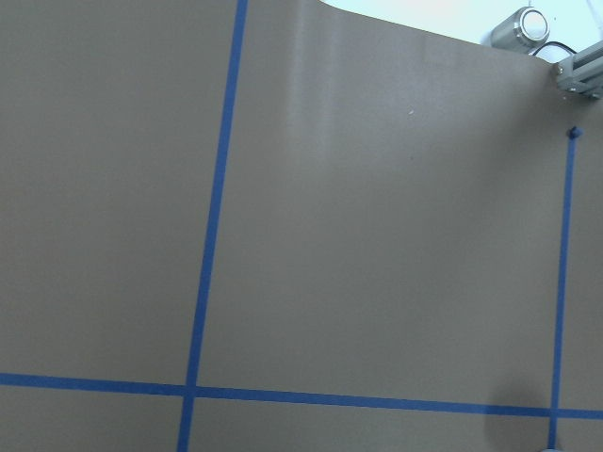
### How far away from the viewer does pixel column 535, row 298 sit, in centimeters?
About 49.1 cm.

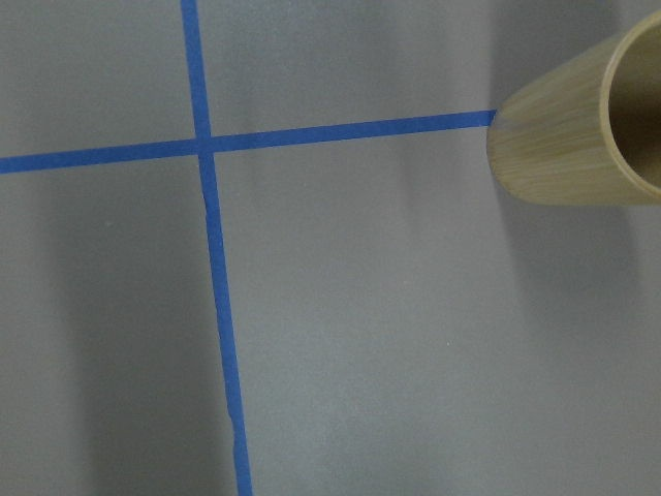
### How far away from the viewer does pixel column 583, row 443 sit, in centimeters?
About 33.6 cm.

